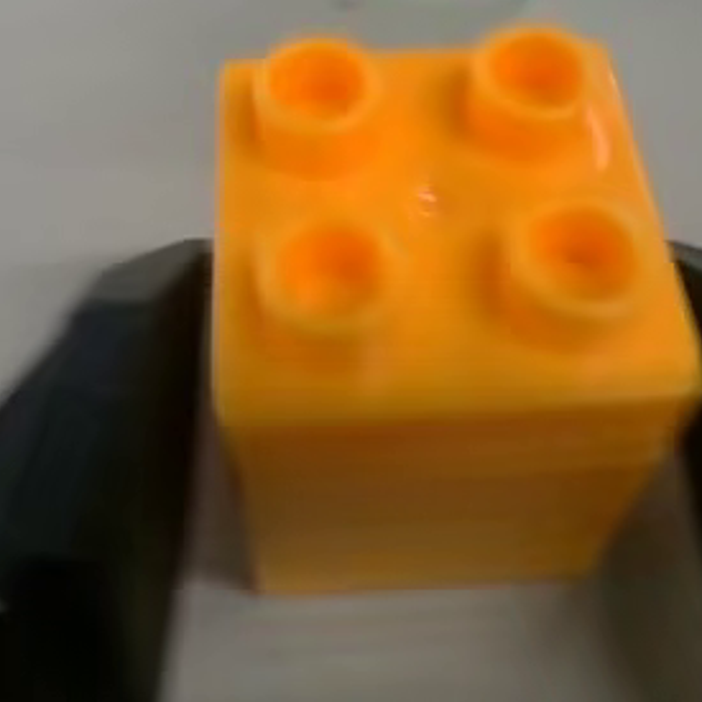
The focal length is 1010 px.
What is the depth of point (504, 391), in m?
0.069
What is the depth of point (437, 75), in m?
0.088
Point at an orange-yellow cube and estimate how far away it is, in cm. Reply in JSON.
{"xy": [458, 361], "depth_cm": 7.0}
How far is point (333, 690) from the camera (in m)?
0.084
